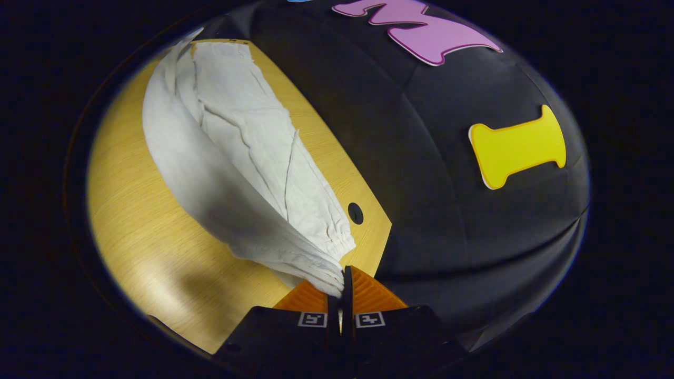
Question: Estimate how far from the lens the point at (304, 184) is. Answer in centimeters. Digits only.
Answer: 29.9

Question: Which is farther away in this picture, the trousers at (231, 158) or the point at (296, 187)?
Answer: point at (296, 187)

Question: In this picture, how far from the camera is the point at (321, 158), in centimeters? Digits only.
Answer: 39.0

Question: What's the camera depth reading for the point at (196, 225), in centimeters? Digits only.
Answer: 14.2

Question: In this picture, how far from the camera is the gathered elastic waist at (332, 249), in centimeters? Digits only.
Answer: 26.9

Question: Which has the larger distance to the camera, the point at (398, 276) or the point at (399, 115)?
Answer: point at (398, 276)

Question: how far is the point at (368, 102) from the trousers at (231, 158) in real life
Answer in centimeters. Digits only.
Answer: 33.3

